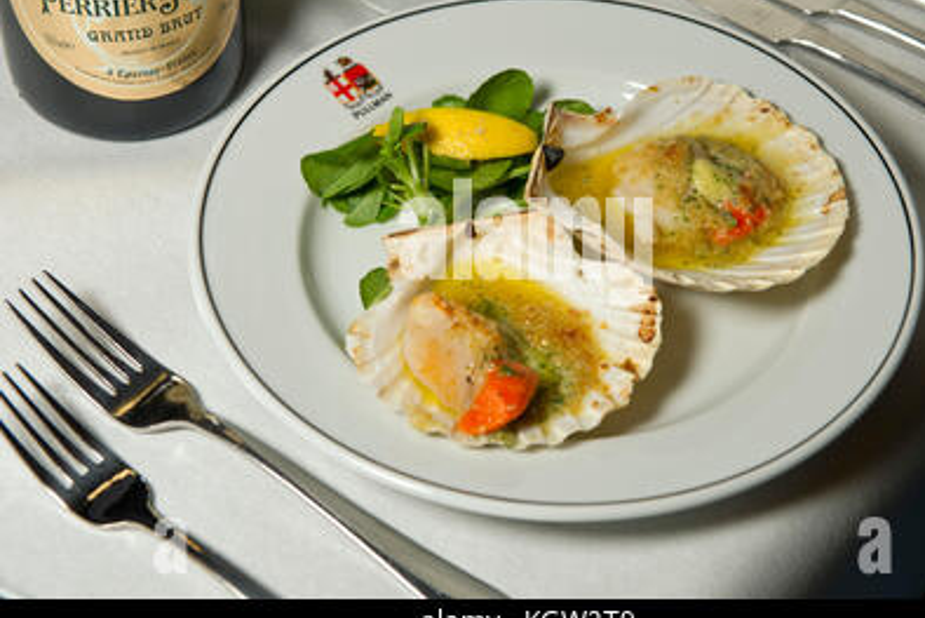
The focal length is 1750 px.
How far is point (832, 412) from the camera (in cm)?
58.8
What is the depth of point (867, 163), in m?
0.670
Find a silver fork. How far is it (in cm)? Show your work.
Location: (181, 407)
Opposite edges: (8, 304), (501, 595)
Apparent size = sqrt((501 - 8)**2 + (595 - 304)**2) = 572 px
Real size ~ 19.8 cm
Distance from the camera = focal length * real size / apparent size = 1750 * 19.8 / 572 = 60.6 cm
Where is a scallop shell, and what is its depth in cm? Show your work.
Location: (719, 125)
Opposite edges: (545, 130), (848, 212)
Apparent size = sqrt((848 - 545)**2 + (212 - 130)**2) = 314 px
Real size ~ 12.1 cm
Distance from the camera = focal length * real size / apparent size = 1750 * 12.1 / 314 = 67.4 cm
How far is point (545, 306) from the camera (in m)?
0.630
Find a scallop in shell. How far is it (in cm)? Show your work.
Location: (712, 175)
Opposite edges: (538, 153), (846, 217)
Apparent size = sqrt((846 - 538)**2 + (217 - 153)**2) = 315 px
Real size ~ 12.0 cm
Distance from the camera = focal length * real size / apparent size = 1750 * 12.0 / 315 = 66.7 cm
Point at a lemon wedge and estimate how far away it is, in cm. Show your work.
Location: (470, 135)
Opposite edges: (376, 128), (536, 142)
Apparent size = sqrt((536 - 376)**2 + (142 - 128)**2) = 161 px
Real size ~ 6.1 cm
Distance from the camera = focal length * real size / apparent size = 1750 * 6.1 / 161 = 66.3 cm
